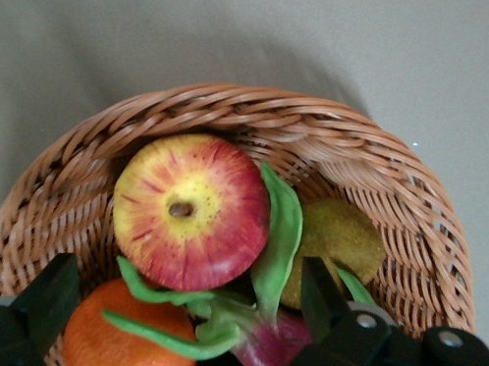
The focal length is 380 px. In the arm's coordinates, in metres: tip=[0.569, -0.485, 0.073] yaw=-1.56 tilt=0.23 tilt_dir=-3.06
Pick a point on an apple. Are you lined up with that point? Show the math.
Apple: at (192, 199)
Going straight down, the gripper lands at: (190, 278)
Error right in the image ≈ 0.002 m
Error up in the image ≈ 0.035 m
Image right, in the arm's axes = (cos(yaw), sin(yaw)) = (cos(-1.56), sin(-1.56)) = (0.011, -1.000)
Image up, in the arm's axes = (-sin(yaw), cos(yaw)) = (1.000, 0.011)
Move = error right * image right + error up * image up = 0.002 * (0.011, -1.000) + 0.035 * (1.000, 0.011) = (0.035, -0.002) m
New position = tip + move = (0.569, -0.485) + (0.035, -0.002) = (0.604, -0.487) m
Length of the move = sqrt(0.035^2 + (-0.002)^2) = 0.035 m
Lined up (within 0.02 m)? 0.035 >= 0.02, so no
